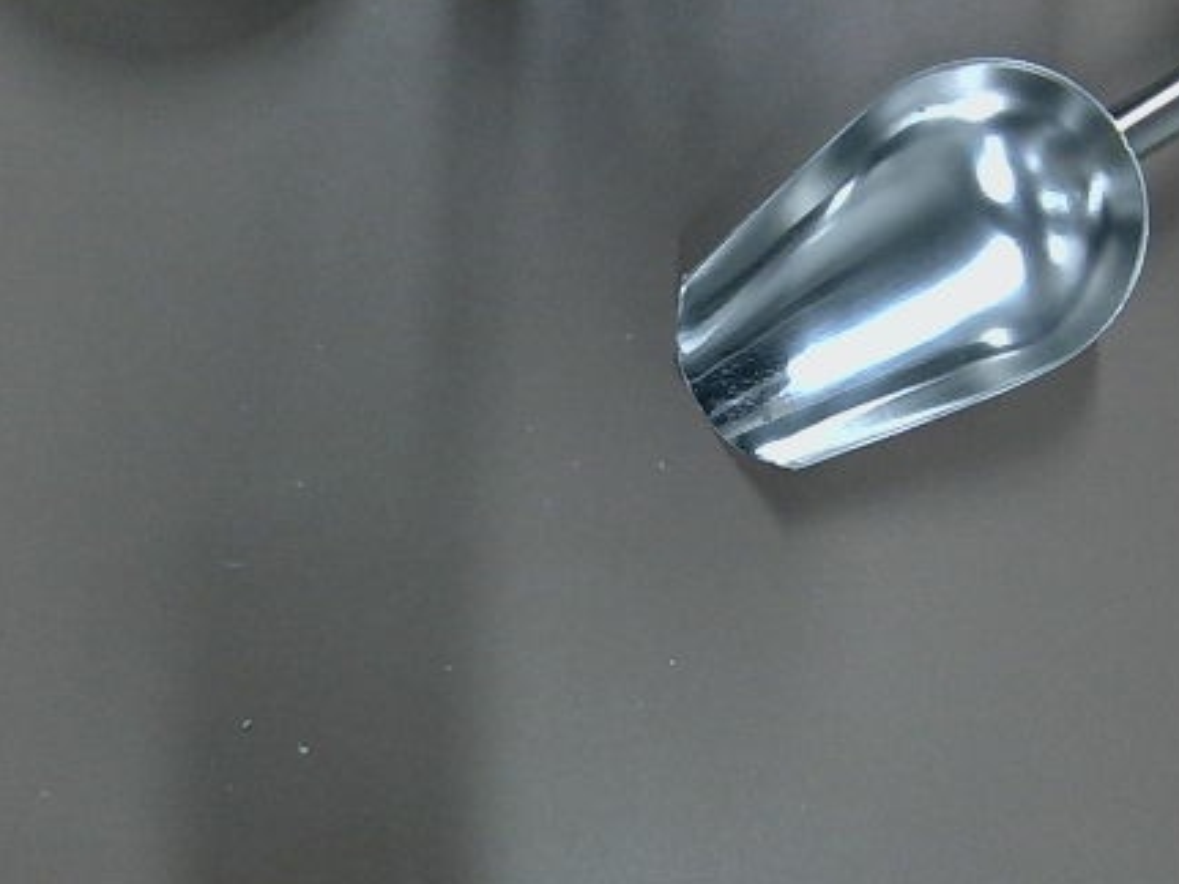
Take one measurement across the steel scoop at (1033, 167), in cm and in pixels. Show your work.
Real span ≈ 8.6 cm
Edge pixels: (963, 61), (1124, 303)
Span in the image = √((1124 − 963)² + (303 − 61)²) = 291 px
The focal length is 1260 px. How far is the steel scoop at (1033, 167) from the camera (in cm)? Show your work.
Depth = focal length × real span ÷ span in the image = 1260 × 8.6 ÷ 291 = 37.2 cm
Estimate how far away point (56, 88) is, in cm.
40.3
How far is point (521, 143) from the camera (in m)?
0.408
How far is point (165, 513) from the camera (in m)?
0.395
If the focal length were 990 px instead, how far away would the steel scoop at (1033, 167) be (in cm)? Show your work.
Depth = focal length × real span ÷ span in the image = 990 × 8.6 ÷ 291 = 29.3 cm
